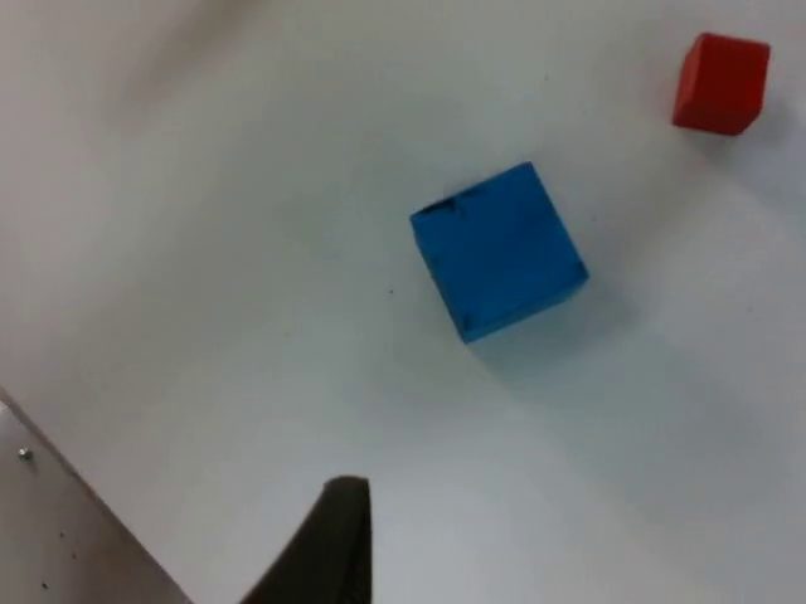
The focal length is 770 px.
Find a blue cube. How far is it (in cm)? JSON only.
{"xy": [498, 251], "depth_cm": 27.6}
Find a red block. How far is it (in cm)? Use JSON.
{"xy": [720, 82], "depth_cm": 30.1}
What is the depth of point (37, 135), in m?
0.348
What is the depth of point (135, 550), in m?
0.322
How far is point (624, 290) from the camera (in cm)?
32.0
